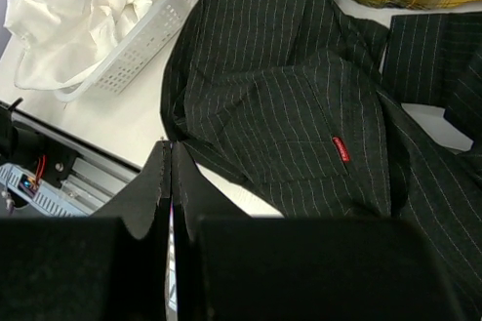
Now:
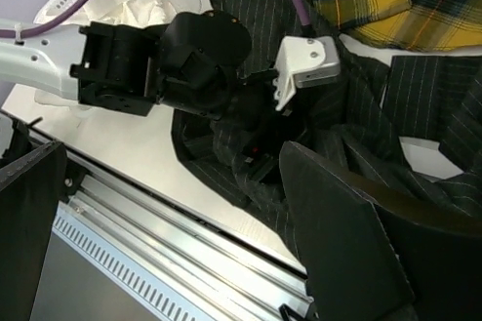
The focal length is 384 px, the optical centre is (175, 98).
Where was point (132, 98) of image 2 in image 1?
moved
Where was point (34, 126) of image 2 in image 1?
[17, 108]
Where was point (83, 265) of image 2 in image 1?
hidden
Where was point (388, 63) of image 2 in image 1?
[388, 25]
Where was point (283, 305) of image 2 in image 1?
hidden
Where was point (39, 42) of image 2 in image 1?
moved
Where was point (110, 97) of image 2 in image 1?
moved
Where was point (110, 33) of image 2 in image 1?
moved
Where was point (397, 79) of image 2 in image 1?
[397, 42]
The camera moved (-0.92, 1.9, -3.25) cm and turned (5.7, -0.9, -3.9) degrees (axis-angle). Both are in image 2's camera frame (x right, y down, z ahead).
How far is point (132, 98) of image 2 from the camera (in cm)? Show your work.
Match in image 1: it moved, so can't triangulate
Depth by eye ≈ 35.5 cm
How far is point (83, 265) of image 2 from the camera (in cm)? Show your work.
Match in image 1: hidden, so can't triangulate
Depth by eye ≈ 58.9 cm
